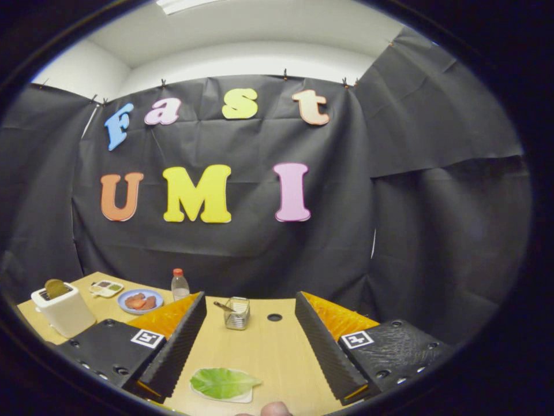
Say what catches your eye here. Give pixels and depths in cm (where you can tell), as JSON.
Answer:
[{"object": "leaf", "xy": [223, 382]}, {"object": "table", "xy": [261, 346], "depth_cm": 38.4}]

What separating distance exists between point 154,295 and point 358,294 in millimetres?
1000

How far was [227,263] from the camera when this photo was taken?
0.832 metres

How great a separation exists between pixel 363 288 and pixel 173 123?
1447 millimetres

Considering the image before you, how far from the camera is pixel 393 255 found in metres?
0.668

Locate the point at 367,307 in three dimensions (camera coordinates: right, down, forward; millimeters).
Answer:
(493, 579, 740)

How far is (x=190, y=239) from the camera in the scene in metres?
0.826

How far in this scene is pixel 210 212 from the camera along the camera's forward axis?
2.749 ft

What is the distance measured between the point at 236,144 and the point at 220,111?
0.254m

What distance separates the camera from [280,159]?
854 millimetres

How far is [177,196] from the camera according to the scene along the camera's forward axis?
82.1 cm

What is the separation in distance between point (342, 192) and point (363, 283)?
0.557m

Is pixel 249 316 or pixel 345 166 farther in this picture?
pixel 345 166

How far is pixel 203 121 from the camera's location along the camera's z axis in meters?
0.820

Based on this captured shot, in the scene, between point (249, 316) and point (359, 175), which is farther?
point (359, 175)

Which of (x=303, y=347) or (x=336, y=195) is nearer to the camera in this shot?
(x=303, y=347)

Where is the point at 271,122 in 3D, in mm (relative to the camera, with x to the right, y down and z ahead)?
(-16, -497, 854)

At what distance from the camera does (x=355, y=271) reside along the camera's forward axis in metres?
0.840
